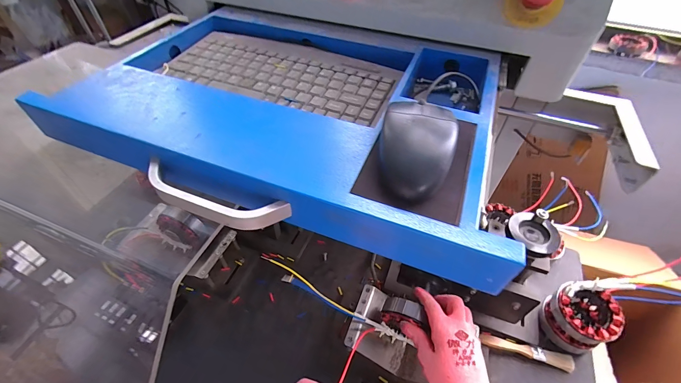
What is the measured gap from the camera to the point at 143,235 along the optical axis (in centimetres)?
53.2

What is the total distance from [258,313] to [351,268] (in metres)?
0.185

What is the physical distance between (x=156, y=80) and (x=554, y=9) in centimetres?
44.5

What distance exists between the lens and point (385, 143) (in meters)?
0.237

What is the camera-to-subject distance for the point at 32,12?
1.430 metres

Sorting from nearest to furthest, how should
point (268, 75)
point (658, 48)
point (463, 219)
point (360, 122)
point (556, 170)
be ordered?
point (463, 219) → point (360, 122) → point (268, 75) → point (658, 48) → point (556, 170)

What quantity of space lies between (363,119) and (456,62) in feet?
0.552

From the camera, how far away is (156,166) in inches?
10.37

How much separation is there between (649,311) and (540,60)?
39.96 inches

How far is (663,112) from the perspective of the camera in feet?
2.926

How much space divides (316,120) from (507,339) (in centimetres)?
47.4

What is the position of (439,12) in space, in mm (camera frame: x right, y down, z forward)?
(125, -226, 388)

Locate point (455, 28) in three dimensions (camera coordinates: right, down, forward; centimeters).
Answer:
(14.7, -20.8, 39.3)

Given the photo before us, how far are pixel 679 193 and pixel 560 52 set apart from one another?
1.091 meters

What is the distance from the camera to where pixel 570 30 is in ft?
1.139

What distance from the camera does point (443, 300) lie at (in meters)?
0.403

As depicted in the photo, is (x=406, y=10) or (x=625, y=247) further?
(x=625, y=247)

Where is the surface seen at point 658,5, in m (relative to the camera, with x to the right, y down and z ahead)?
(1.026, -0.601, 0.991)

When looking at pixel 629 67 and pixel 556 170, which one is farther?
pixel 556 170

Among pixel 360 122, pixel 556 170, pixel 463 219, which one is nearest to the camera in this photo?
pixel 463 219

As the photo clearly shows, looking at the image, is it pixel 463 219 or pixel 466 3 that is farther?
pixel 466 3

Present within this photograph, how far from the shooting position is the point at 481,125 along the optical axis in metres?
0.290

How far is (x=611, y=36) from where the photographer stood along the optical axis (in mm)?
906
